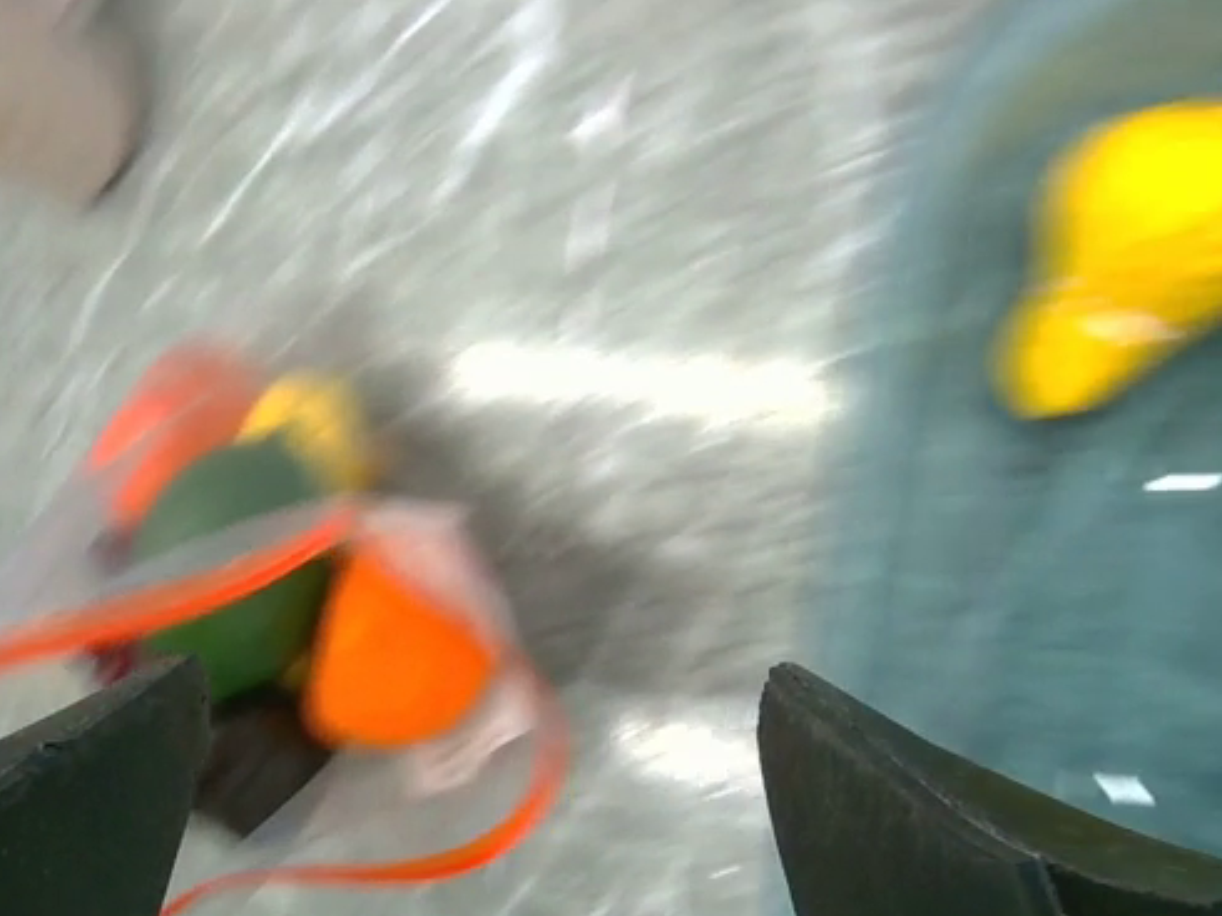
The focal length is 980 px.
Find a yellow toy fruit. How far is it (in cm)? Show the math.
Pixel: (1163, 215)
Edges: (1141, 113), (1141, 379)
Size in the image = 379 - 113 = 266 px
Real size ≈ 7.0 cm
Distance = focal length * real size / size in the image = 980 * 7.0 / 266 = 25.8 cm
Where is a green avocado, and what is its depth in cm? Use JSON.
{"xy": [255, 638], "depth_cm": 30.9}
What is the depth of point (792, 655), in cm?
34.8
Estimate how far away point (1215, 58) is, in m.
0.28
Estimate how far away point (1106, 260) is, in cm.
25.9
